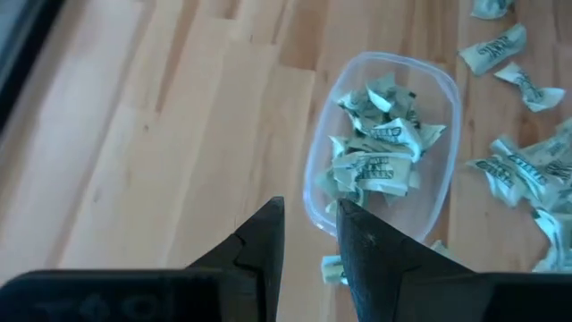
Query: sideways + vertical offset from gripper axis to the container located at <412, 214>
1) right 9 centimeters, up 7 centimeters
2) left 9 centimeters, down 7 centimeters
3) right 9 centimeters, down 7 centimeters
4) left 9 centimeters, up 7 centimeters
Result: 3
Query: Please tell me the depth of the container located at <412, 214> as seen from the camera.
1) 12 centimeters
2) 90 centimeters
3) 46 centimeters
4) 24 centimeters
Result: 4
